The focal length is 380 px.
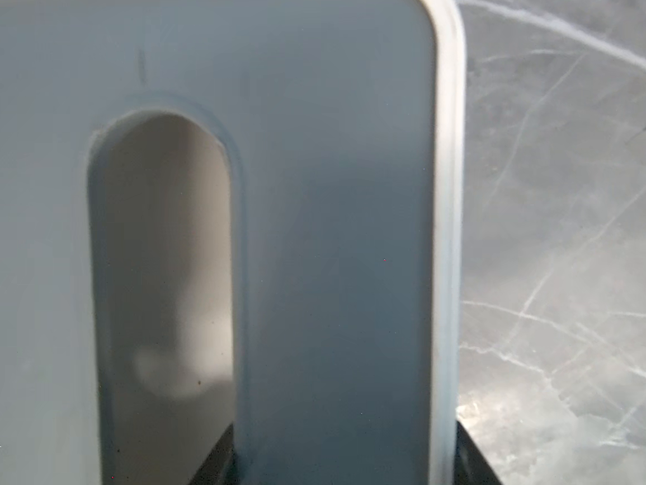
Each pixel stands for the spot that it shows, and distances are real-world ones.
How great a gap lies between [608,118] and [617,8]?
0.036 m

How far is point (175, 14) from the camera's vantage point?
0.075 meters

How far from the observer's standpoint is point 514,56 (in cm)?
13.0

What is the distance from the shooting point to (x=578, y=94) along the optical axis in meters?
0.130

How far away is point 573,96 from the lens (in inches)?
5.11

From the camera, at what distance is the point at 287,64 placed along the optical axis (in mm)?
75

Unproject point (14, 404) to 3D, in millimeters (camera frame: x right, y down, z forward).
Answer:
(-65, 32, 85)

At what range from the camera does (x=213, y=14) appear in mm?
75

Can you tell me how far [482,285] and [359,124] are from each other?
9.0 cm

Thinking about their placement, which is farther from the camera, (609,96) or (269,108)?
(609,96)

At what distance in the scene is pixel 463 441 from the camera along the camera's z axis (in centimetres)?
8.5

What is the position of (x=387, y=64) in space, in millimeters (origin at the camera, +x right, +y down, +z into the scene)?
(14, -34, 76)

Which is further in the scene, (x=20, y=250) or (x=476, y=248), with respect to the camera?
(x=476, y=248)

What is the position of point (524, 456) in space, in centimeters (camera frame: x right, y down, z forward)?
(8.0, 7.8, 14.6)

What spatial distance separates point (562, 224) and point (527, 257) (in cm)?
1.7

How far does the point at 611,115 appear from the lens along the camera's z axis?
0.130 metres

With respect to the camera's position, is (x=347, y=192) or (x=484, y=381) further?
(x=484, y=381)

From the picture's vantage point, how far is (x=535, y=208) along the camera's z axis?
0.135m

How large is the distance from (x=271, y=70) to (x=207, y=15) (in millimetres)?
16
